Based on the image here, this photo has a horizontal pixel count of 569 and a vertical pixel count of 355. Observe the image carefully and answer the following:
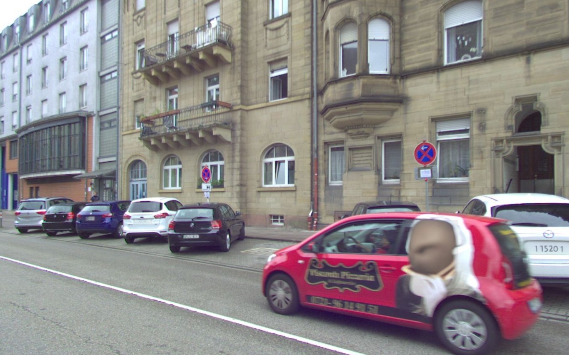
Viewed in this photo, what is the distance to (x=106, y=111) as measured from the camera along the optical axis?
1117 inches

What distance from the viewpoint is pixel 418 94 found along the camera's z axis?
14.3 m

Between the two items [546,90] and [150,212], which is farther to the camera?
[150,212]

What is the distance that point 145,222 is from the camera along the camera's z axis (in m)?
13.9

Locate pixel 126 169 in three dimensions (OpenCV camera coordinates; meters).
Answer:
(-10.02, -0.51, 26.03)

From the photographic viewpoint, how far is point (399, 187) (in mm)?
14609

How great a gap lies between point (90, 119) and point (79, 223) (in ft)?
52.6

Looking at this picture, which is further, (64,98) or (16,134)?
(16,134)

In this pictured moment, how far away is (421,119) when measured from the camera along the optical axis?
14186 mm

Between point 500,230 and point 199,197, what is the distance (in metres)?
17.7

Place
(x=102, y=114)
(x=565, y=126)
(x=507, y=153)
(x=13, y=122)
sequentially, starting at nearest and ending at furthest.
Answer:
(x=565, y=126), (x=507, y=153), (x=102, y=114), (x=13, y=122)

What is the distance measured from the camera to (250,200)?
1903cm

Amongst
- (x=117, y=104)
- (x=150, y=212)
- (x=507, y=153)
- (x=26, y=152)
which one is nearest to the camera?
(x=507, y=153)

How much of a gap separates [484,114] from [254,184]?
9750 millimetres

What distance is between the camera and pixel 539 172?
14.5m

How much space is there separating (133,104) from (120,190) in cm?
542

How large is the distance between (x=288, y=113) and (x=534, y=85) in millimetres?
8967

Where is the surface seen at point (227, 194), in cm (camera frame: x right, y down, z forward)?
(-266, 79, 1938)

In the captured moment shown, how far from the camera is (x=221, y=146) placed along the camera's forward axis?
65.1ft

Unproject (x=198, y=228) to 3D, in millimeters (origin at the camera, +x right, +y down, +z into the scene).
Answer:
(-2402, 1388, 11541)

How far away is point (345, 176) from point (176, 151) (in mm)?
10134

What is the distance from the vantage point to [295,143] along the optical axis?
57.4ft

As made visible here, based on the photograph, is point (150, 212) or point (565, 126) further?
point (150, 212)
